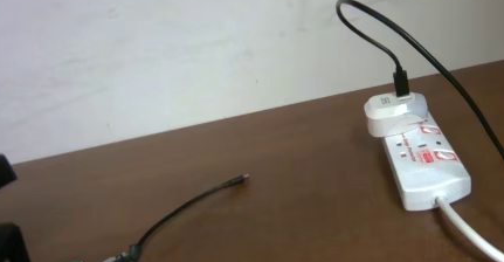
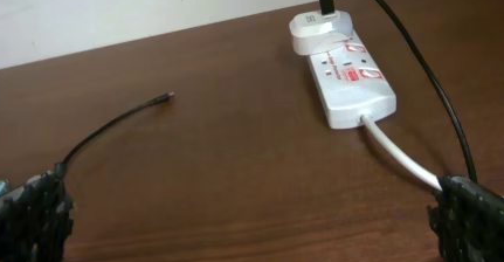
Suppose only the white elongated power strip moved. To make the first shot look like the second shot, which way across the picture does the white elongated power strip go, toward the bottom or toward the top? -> toward the top
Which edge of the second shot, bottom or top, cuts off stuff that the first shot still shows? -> top
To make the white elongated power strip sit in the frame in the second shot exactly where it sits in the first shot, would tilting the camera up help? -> yes
